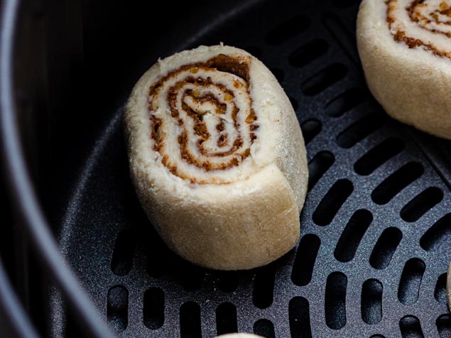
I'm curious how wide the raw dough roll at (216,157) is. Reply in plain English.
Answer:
Width-wise, the raw dough roll at (216,157) comes in at 2.0 inches.
